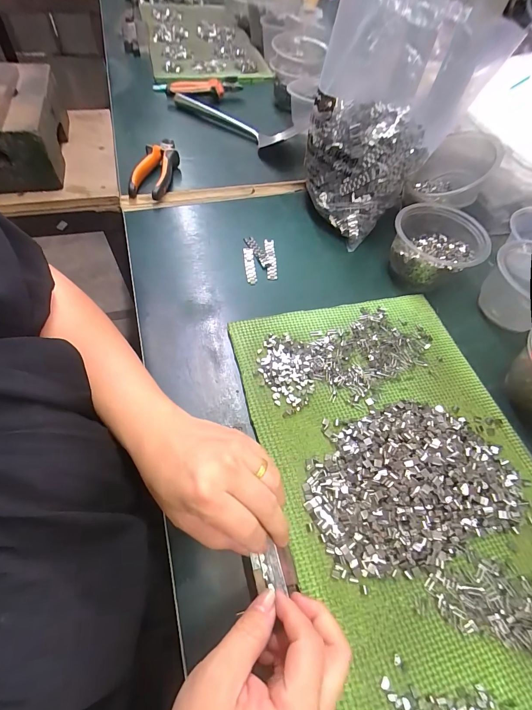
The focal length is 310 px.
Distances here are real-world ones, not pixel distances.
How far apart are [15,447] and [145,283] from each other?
0.29 meters

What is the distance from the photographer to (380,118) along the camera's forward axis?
429 millimetres

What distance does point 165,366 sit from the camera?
0.33m

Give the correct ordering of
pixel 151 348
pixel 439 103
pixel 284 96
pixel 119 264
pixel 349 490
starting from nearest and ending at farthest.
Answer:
pixel 349 490 < pixel 151 348 < pixel 439 103 < pixel 119 264 < pixel 284 96

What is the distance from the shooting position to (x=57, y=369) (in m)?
0.21

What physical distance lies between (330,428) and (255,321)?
0.493ft

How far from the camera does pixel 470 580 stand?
238 mm

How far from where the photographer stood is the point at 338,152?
1.447 feet

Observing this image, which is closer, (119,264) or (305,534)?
(305,534)

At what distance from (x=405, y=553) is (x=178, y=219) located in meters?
0.49

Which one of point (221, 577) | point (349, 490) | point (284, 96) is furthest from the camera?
point (284, 96)

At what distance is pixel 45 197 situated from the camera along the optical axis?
0.50 metres

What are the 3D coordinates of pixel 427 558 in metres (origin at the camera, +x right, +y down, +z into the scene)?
(0.130, 0.166, 0.239)

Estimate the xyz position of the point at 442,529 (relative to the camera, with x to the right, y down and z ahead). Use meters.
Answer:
(0.145, 0.147, 0.249)

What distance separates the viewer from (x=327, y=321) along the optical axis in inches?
14.91

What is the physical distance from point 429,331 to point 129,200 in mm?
464

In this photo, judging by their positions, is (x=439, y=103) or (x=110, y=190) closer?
(x=439, y=103)

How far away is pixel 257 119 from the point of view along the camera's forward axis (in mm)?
778

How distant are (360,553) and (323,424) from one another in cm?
11.2

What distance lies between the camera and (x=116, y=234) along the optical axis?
0.54 meters

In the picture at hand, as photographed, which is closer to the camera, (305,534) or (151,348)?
(305,534)

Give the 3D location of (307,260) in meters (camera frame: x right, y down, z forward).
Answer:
(0.056, -0.129, 0.463)

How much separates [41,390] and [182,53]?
1057 mm
